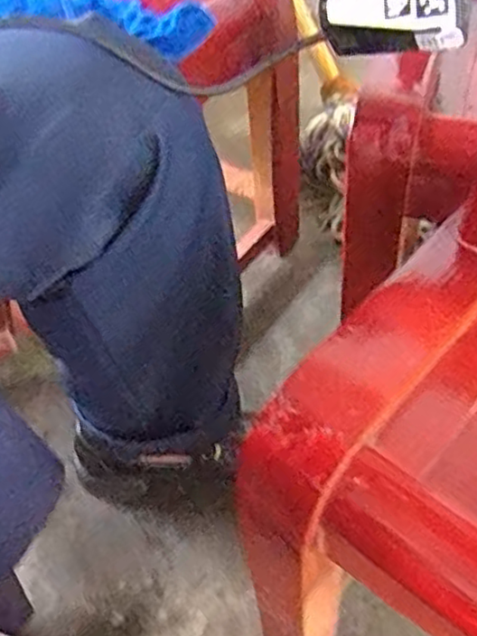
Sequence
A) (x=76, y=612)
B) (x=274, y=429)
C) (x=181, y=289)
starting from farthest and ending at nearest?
(x=76, y=612) > (x=181, y=289) > (x=274, y=429)

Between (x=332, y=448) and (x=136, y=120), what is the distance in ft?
0.620

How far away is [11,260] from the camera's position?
14.07 inches

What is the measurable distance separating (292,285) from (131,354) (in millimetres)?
458

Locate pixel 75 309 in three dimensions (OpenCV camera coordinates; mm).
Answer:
(-102, -5, 404)

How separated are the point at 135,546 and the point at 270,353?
0.898 feet

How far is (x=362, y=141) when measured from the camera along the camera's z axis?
0.478 metres

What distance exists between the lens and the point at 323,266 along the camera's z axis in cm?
87.1

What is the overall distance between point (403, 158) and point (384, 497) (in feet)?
0.929

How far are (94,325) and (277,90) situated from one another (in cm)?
41.2

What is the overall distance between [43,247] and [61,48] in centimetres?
10.1

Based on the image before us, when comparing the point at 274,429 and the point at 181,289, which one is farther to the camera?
the point at 181,289

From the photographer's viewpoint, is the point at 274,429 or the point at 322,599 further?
the point at 322,599

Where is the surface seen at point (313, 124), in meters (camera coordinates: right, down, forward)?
(0.113, -0.290, 0.956)

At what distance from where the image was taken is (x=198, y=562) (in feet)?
2.035

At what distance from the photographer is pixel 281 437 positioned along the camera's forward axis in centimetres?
29.9

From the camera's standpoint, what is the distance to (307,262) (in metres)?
0.890

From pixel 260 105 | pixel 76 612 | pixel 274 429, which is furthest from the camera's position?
pixel 260 105

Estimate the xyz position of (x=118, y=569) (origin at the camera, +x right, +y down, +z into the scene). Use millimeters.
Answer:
(-117, 247, 623)

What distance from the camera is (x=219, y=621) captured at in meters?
0.580

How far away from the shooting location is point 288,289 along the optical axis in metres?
0.884

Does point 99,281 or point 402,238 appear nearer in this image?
point 99,281

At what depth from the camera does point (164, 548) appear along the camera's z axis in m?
0.634
